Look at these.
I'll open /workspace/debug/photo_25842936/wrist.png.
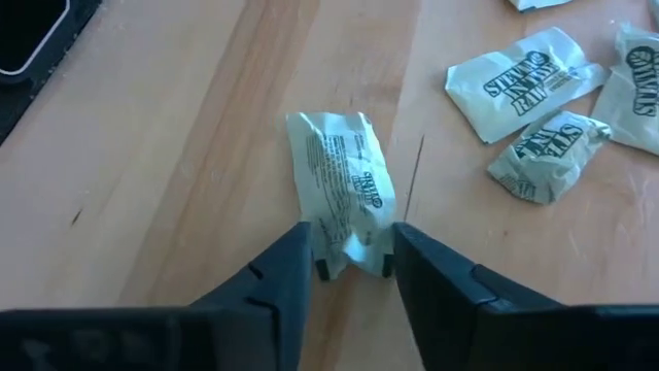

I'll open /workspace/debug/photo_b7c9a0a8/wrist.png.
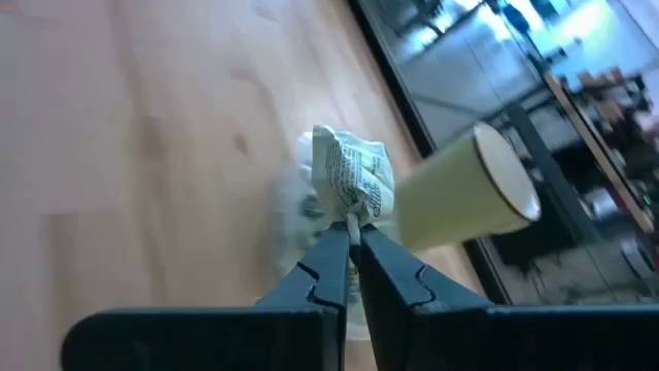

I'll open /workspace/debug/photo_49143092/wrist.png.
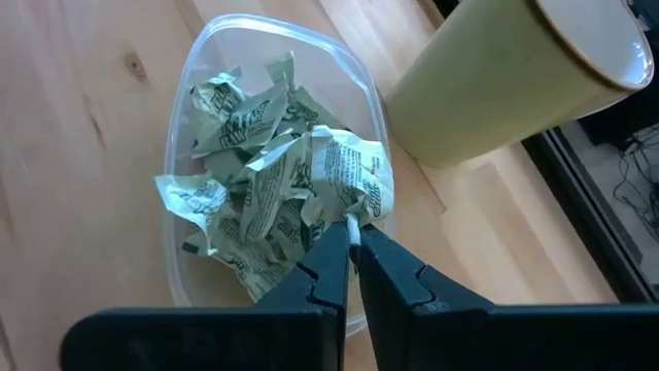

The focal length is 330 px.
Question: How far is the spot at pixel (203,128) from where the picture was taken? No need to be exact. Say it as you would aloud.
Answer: six inches

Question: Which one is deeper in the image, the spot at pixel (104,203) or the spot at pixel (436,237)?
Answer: the spot at pixel (436,237)

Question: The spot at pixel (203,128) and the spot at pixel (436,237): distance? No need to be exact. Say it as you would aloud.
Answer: six inches

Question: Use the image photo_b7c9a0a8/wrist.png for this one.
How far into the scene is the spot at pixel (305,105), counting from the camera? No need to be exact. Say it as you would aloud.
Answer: fourteen inches

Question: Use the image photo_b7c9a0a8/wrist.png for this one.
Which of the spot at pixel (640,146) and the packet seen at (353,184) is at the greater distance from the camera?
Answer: the spot at pixel (640,146)

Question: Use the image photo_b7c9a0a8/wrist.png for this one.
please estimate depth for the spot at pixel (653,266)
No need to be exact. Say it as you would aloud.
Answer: one hundred one inches

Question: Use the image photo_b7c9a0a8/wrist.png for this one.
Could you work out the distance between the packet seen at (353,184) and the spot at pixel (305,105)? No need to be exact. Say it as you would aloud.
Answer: ten inches

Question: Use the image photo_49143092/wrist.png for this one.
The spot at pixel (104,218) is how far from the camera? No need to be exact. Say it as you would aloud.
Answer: six inches

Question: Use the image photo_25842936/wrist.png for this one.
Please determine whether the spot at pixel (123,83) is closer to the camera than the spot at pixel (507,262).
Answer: no

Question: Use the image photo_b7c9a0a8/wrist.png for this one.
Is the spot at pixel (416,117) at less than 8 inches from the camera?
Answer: no

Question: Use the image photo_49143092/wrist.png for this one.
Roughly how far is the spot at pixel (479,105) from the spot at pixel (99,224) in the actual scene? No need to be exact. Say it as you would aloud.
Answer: eight inches

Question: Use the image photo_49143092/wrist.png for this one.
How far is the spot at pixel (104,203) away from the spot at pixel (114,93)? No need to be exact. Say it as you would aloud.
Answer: two inches

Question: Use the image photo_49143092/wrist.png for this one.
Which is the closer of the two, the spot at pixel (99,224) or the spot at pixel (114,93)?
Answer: the spot at pixel (99,224)

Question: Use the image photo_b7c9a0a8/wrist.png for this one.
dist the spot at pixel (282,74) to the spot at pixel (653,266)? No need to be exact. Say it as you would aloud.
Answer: one hundred thirty-seven inches

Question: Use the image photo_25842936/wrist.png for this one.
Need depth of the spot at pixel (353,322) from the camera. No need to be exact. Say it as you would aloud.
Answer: four inches

